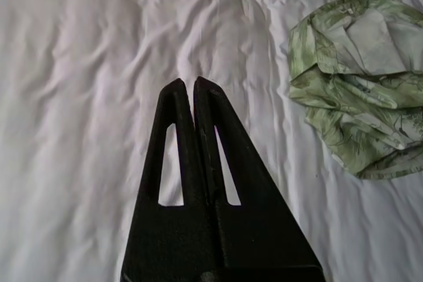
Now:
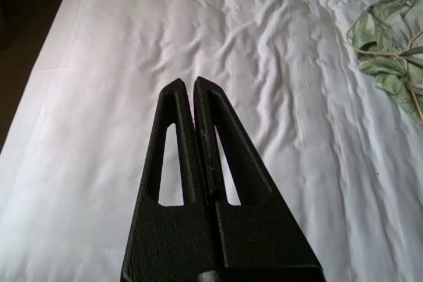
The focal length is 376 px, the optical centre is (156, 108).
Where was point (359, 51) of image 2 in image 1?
[294, 75]
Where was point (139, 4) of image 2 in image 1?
out of view
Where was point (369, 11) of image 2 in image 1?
[308, 21]
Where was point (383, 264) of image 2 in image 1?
out of view
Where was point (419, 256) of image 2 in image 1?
out of view
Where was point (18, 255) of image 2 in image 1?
out of view
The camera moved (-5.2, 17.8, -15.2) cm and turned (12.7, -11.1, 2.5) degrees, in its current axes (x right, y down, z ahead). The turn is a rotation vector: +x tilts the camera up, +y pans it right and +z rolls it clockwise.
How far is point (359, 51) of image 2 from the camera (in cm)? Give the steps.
In image 1: (294, 75)
Lens distortion: small
Corrected for the turn = (294, 75) rotated by (-12.7, 11.1, -2.5) degrees = (385, 151)
Disparity in y = 151 - 51 = 100 px
Pixels from centre = 151 - 108 = 43 px
Depth = (focal length × move down - pixels from centre × move ahead) / disparity = (376 × 17.8 - 43 × (-15.2)) / 100 = (6692.8 - (-653.6)) / 100 = 7346.4 / 100 = 73.5 cm
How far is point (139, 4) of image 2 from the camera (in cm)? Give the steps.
In image 1: out of view, so can't triangulate
Depth ≈ 80.3 cm
